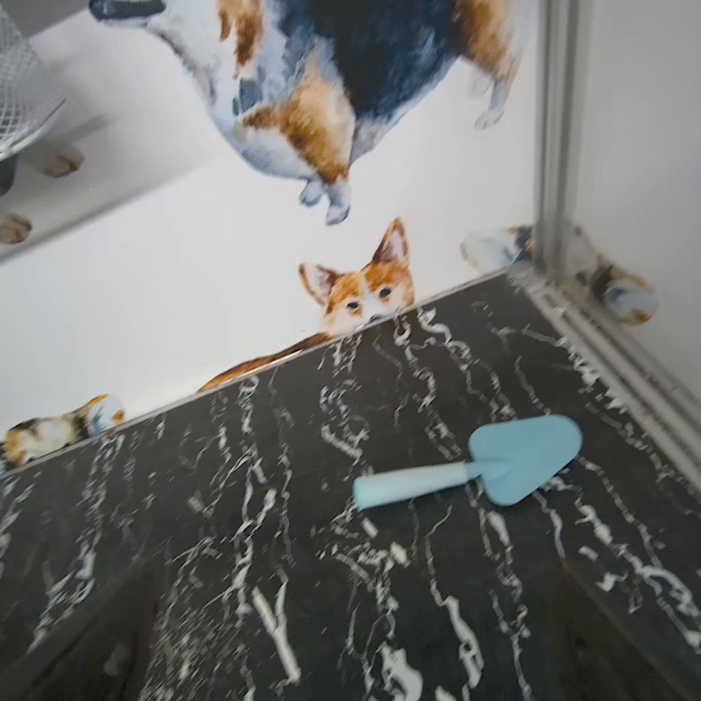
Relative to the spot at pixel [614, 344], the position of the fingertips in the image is lower.
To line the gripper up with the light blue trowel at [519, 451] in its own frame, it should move 14 centimeters to the right and 14 centimeters down.
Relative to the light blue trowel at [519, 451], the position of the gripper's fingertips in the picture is lower.
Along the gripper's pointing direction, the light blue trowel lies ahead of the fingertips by 21 centimeters.
